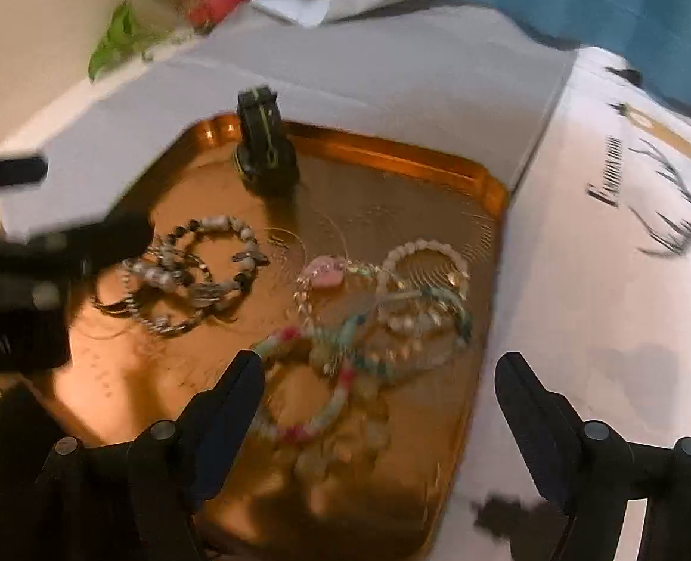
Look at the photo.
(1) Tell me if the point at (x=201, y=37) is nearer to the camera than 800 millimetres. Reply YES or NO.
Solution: YES.
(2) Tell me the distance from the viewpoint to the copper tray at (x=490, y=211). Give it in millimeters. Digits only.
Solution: 218
